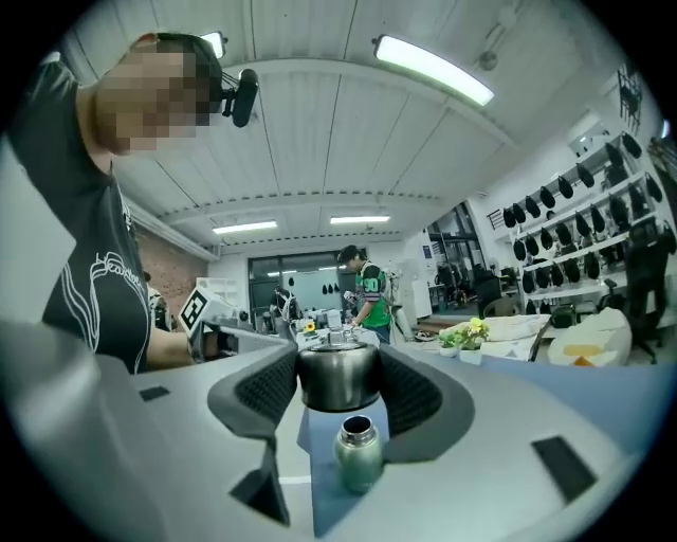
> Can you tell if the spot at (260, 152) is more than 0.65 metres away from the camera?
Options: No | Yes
Yes
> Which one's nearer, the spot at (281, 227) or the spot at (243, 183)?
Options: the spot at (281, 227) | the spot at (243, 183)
the spot at (243, 183)
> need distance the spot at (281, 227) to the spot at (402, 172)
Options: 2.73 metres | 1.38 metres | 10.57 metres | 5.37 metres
2.73 metres
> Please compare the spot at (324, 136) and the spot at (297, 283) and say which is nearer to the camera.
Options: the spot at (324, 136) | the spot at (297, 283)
the spot at (324, 136)
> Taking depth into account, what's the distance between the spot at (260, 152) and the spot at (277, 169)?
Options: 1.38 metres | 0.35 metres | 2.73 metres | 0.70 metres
0.35 metres
